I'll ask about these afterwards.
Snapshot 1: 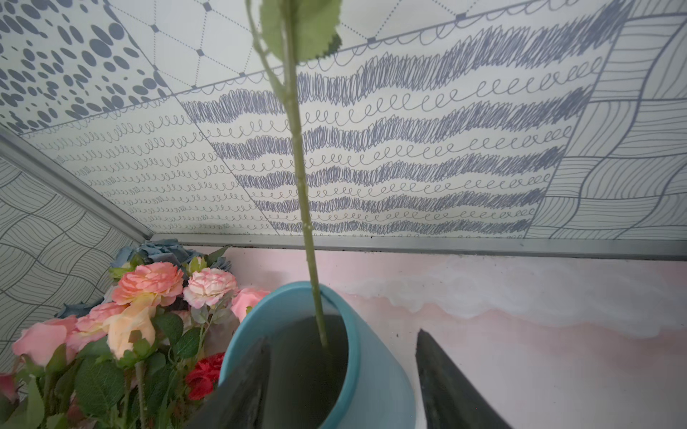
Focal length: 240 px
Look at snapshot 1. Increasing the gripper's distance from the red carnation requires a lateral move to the right.
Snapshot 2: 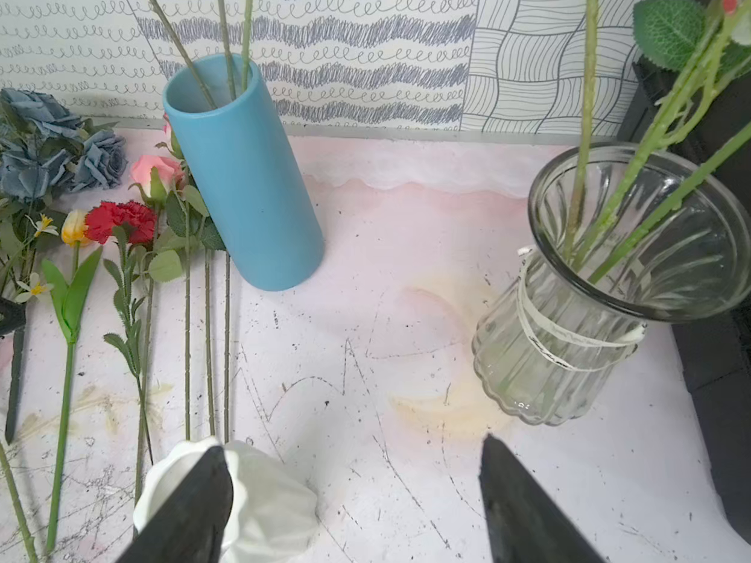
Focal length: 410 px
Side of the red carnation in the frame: left.
